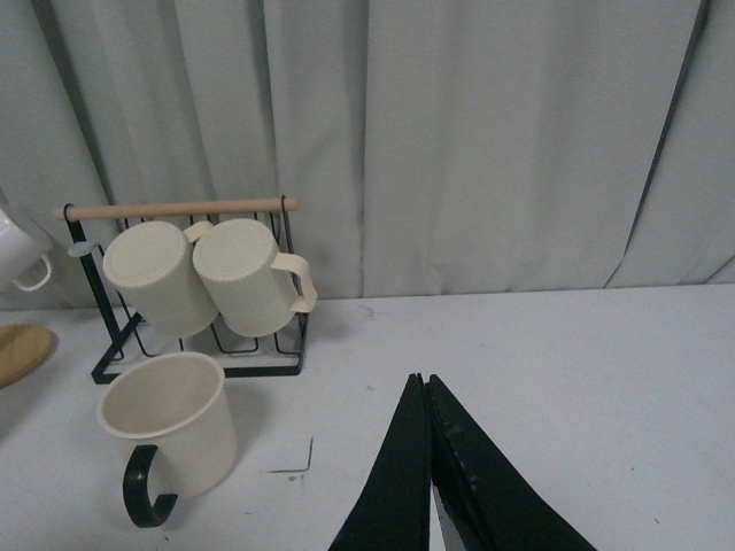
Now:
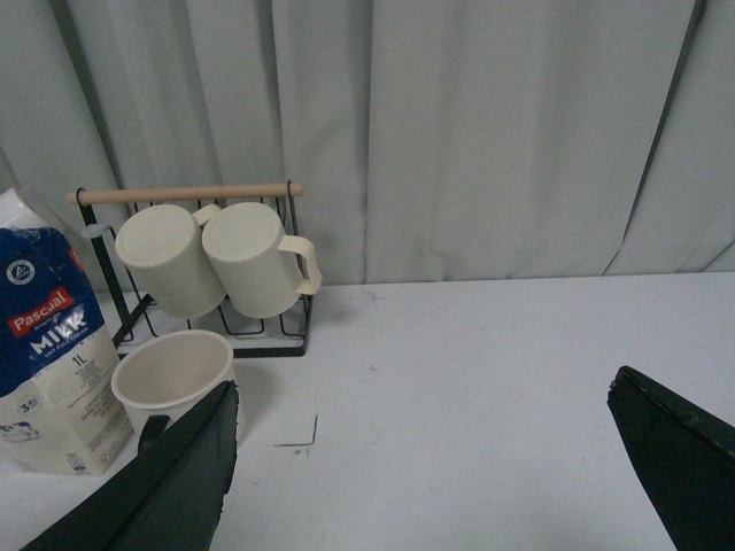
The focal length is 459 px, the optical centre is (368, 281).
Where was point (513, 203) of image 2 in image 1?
[513, 216]
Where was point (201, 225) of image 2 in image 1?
[192, 243]
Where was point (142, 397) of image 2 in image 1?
[129, 426]
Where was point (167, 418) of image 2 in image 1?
[154, 448]
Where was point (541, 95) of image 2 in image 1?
[541, 107]
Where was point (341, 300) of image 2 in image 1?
[338, 315]
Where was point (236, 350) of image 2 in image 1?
[228, 370]
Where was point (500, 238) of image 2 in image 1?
[499, 251]
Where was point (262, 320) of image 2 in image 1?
[256, 339]
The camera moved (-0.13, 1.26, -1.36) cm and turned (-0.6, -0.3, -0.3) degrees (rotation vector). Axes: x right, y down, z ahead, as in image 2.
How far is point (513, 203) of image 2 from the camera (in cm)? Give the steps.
Match in image 1: (513, 216)
Lens distortion: small
Corrected for the turn = (513, 216) rotated by (0.6, 0.3, 0.3) degrees = (516, 212)
Parallax in y = 212 - 203 = 9 px, too small to triangulate
Depth by eye ≈ 55.8 cm
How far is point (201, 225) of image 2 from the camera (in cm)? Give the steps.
Match in image 1: (192, 243)
Lens distortion: small
Corrected for the turn = (192, 243) rotated by (0.6, 0.3, 0.3) degrees = (195, 237)
Parallax in y = 237 - 225 = 12 px
Pixels from centre = 237 - 281 = -44 px
Depth = (focal length · move down - pixels from centre · move ahead) / parallax = (459 · 1.26 - (-44) · (-1.36)) / 12 = (578.34 - 59.84) / 12 = 518.5 / 12 = 43.2 cm
